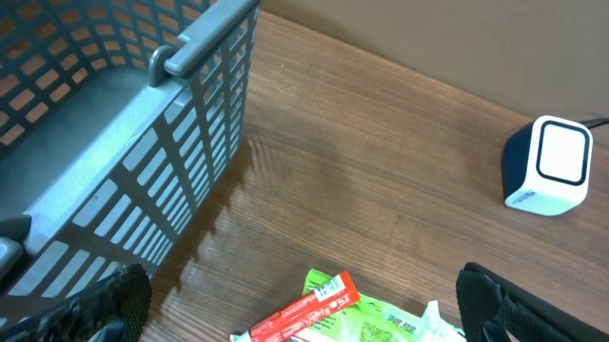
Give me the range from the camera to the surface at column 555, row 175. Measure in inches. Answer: Estimated at 16.5in.
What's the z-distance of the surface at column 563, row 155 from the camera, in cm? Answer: Looks like 42.4cm.
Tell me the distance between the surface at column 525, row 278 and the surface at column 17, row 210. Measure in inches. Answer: Just about 25.0in.
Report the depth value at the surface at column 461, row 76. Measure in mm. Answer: 542mm, roughly.
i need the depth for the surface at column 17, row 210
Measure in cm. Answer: It's roughly 33.8cm from the lens.
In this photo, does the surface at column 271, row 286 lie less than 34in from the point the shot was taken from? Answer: Yes.
